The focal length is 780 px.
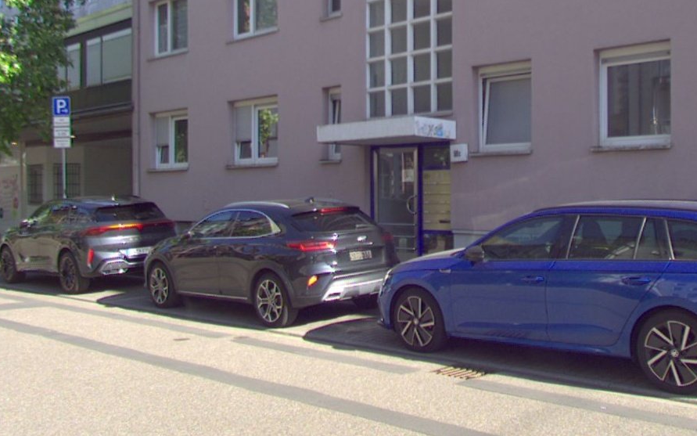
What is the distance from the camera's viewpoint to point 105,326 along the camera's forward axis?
10263 mm

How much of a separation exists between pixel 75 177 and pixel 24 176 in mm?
2678

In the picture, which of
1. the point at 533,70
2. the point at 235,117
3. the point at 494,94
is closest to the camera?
the point at 533,70

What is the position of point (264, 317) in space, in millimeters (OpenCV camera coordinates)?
(-1011, 1178, 9718)

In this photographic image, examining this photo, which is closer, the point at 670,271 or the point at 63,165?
the point at 670,271

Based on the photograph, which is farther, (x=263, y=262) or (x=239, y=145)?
(x=239, y=145)

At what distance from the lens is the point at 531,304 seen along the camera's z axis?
6847 millimetres

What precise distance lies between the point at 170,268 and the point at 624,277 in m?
6.94

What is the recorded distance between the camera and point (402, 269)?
26.8 feet

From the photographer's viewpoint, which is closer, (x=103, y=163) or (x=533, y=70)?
(x=533, y=70)

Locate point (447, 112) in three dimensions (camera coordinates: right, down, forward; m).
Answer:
(1.69, -1.76, 13.16)

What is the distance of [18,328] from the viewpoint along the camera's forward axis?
9.93 meters

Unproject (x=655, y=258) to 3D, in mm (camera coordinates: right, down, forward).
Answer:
(2489, 320, 6151)

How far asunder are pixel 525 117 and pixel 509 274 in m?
5.89

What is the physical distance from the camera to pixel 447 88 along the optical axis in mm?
13325

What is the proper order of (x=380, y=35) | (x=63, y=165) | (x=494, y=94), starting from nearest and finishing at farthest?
(x=494, y=94), (x=380, y=35), (x=63, y=165)

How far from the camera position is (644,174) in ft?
34.7

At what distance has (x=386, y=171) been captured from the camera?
49.4 feet

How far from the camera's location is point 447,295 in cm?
752

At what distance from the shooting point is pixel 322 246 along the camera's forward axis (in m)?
9.31

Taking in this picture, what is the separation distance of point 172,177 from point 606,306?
14481mm

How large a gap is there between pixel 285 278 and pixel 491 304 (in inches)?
120

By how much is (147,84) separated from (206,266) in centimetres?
1069
